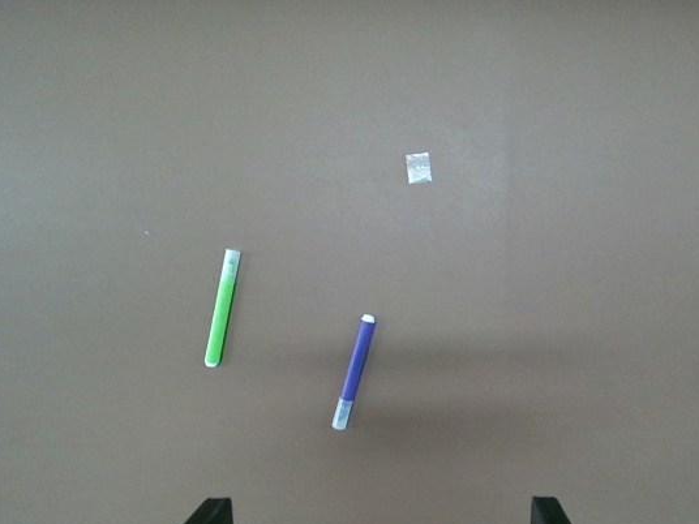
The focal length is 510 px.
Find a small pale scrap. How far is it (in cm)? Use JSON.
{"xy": [417, 163], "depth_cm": 52.5}
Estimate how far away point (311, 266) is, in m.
0.545
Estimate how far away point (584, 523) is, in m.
0.571
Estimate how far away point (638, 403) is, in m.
0.550
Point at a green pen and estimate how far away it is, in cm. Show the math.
Position in the image: (232, 254)
Edge pixels: (211, 367), (233, 251)
Size in the image = sqrt((233 - 211)^2 + (367 - 251)^2) = 118 px
Actual size ≈ 13.1 cm
Depth = focal length * actual size / size in the image = 510 * 13.1 / 118 = 56.6 cm
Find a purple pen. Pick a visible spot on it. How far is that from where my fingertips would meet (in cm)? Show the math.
Where the fingertips would meet: pixel (383, 509), depth ≈ 16.4 cm
Purple pen: pixel (368, 322), depth ≈ 54.5 cm
Ahead = object depth - fingertip depth = 54.5 - 16.4 = 38.1 cm
Right of the fingertips ≈ -4.0 cm
Down from the fingertips ≈ -5.8 cm
Distance = sqrt(ahead^2 + right^2 + down^2) = sqrt(38.1^2 + (-4.0)^2 + (-5.8)^2) = 38.7 cm
